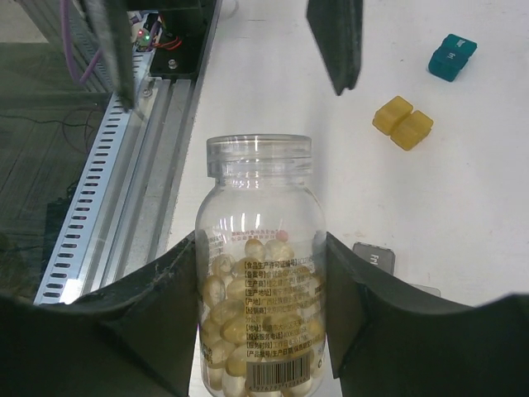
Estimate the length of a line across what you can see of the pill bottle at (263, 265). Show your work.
Physical size ≈ 4.7 cm
Edges: (197, 265), (326, 265)
Size in the image = 326 - 197 = 129 px
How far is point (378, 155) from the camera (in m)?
0.376
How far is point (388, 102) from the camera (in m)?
0.380
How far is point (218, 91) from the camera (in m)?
0.435
